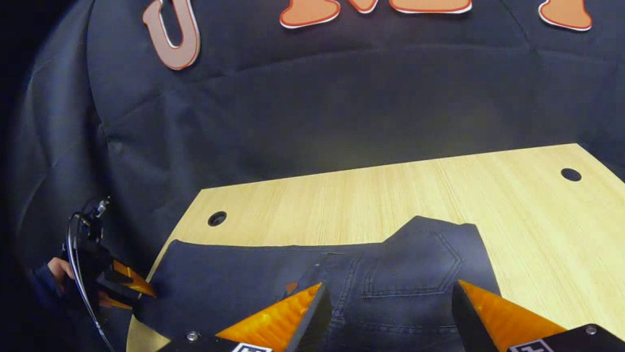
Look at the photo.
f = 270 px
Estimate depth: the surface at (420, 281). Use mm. 257 mm.
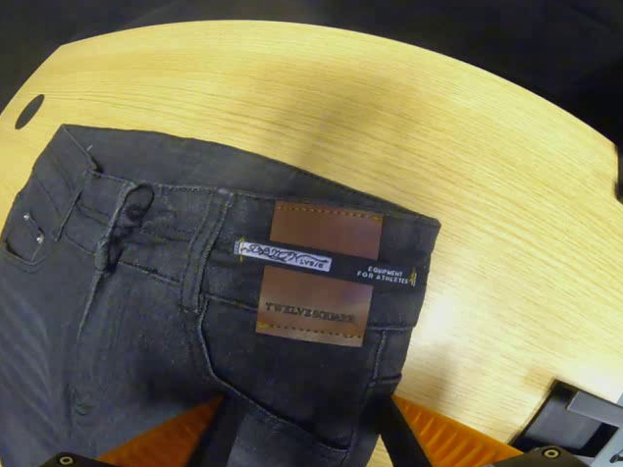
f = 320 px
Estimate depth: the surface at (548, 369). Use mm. 125 mm.
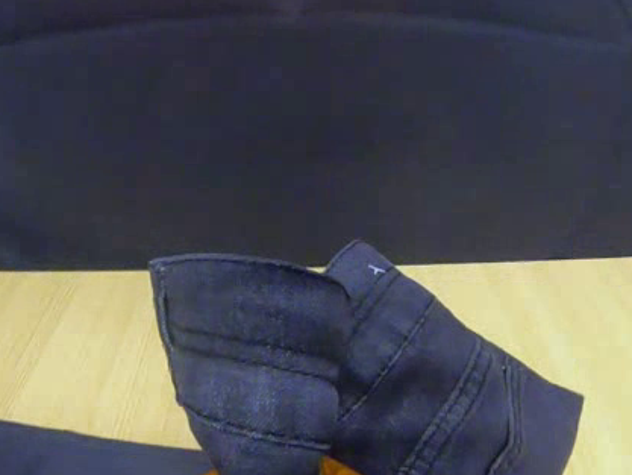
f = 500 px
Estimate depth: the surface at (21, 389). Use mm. 389 mm.
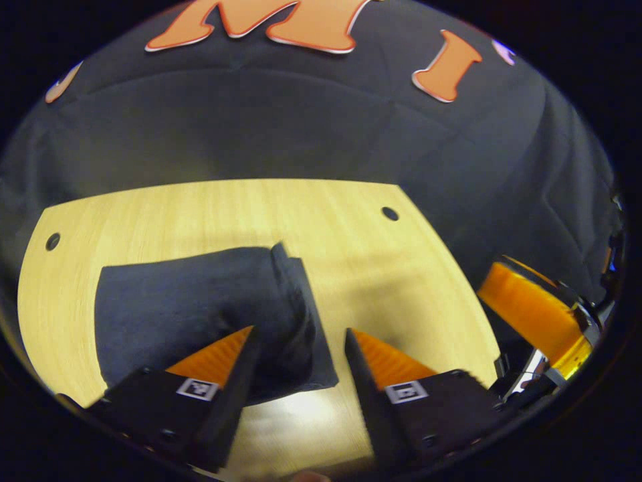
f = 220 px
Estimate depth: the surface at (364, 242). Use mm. 489 mm.
